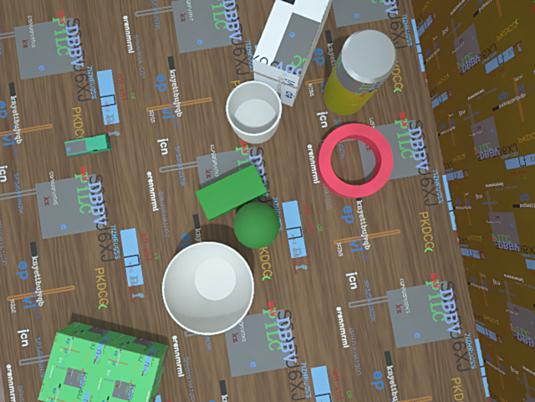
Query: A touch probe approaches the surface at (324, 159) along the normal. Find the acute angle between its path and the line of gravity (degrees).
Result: 0
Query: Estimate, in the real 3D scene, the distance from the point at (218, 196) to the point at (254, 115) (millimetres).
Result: 139
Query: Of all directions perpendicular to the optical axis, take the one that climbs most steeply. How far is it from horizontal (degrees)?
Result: 3
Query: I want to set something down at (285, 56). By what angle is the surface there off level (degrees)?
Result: 0
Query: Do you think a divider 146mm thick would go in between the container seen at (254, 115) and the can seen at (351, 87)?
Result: nope
